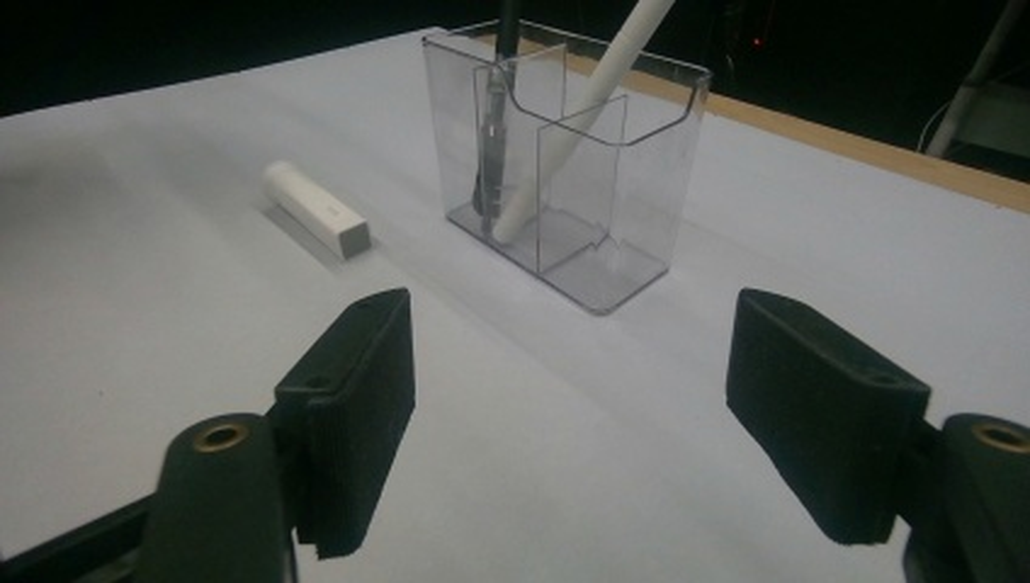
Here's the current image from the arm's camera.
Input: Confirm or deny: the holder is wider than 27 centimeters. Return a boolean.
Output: false
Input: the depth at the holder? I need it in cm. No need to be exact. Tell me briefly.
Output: 22 centimeters.
